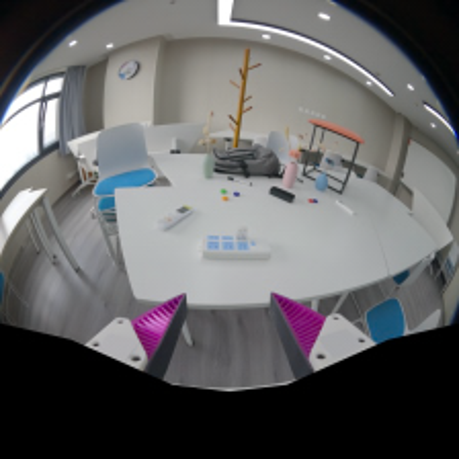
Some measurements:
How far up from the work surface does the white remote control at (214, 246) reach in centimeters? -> roughly 3.4 cm
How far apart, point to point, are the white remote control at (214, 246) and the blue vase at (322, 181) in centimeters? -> roughly 91.5 cm
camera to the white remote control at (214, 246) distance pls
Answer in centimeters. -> roughly 54.0 cm
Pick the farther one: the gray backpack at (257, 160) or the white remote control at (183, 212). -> the gray backpack
